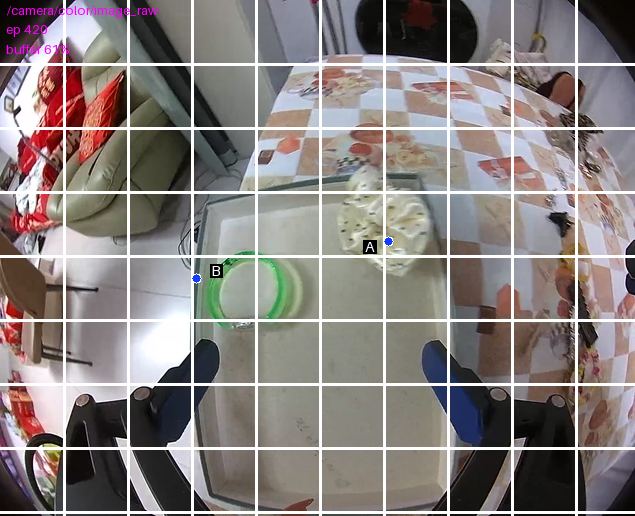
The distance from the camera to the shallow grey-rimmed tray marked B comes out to 8.1 inches.
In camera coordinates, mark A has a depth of 7.1 inches.
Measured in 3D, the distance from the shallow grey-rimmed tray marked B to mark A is 6.7 inches.
